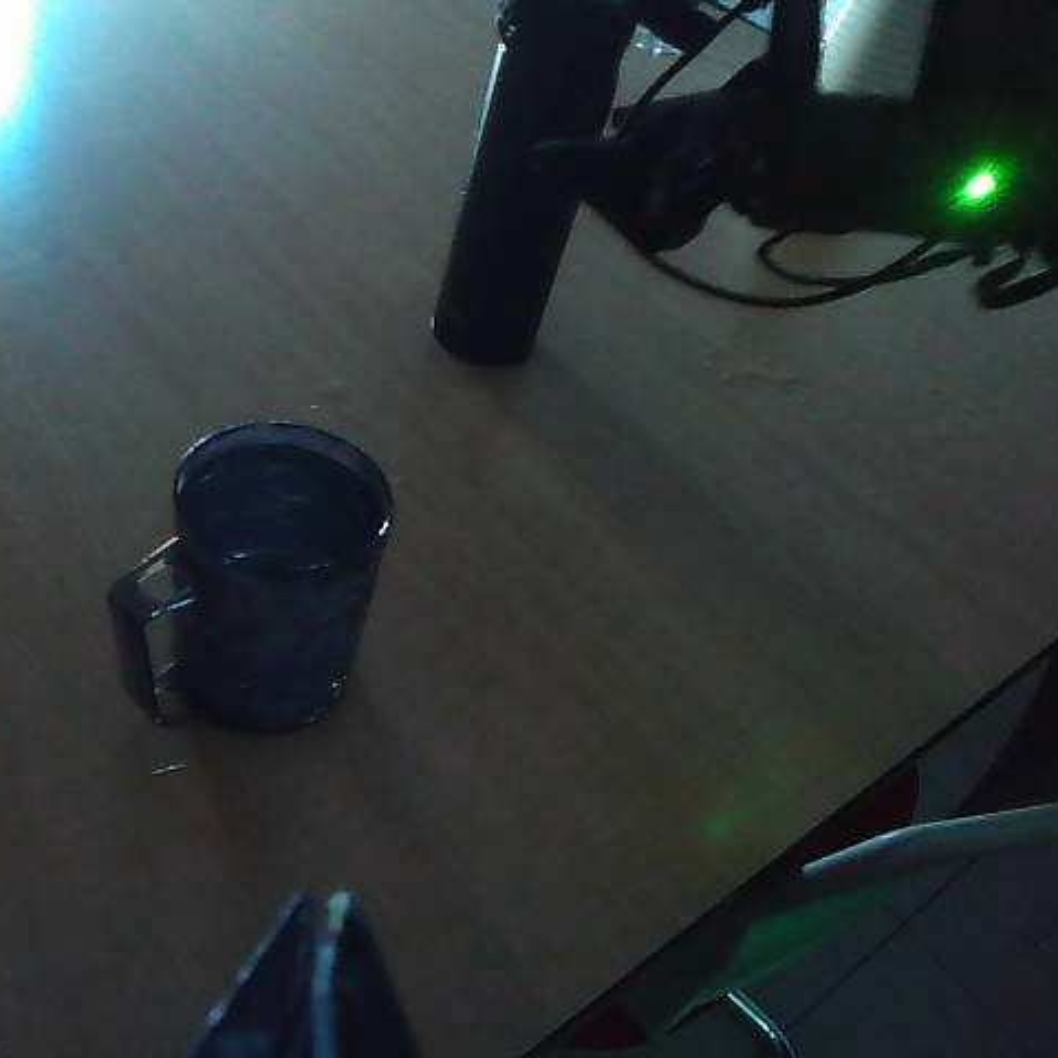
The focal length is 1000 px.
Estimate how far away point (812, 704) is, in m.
0.464
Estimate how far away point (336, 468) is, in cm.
37.4
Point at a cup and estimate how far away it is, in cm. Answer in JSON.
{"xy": [283, 508], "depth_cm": 37.9}
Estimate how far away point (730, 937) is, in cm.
41.5
